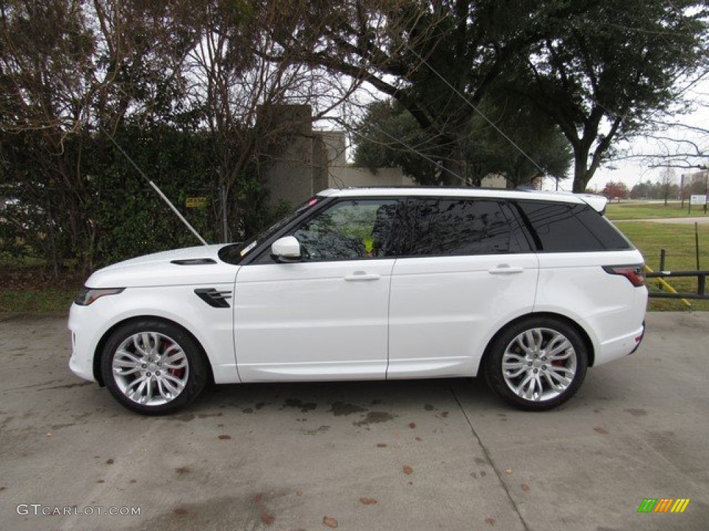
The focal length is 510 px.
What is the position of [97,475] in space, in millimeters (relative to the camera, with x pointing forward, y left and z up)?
(3139, 1585, -1295)

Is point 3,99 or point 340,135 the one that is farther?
point 340,135

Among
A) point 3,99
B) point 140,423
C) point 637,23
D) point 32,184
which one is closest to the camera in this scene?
point 140,423

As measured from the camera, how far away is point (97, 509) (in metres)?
2.81

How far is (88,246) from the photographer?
8391mm

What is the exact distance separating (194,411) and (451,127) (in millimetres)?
9638

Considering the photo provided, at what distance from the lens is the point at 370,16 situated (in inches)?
268

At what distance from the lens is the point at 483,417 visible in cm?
392

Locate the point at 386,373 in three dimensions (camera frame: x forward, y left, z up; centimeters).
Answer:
(389, -24, -83)

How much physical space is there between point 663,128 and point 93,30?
828 cm

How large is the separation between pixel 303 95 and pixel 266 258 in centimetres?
437

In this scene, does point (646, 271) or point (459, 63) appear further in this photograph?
point (459, 63)

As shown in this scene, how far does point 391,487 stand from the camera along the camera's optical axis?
300cm

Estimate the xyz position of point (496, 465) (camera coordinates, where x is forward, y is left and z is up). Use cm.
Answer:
(325, -91, -128)

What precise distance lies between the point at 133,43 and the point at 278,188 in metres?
3.78

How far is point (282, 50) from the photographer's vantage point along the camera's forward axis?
7082 millimetres

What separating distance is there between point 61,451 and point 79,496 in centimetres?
66

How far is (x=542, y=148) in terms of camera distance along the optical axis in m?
21.4

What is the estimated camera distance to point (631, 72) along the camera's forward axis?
44.7 feet

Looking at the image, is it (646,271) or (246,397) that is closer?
(246,397)

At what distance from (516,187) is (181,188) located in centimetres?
578

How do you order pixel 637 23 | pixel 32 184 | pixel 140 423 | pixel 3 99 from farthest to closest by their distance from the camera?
pixel 637 23, pixel 32 184, pixel 3 99, pixel 140 423

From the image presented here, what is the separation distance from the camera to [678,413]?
4.04 meters
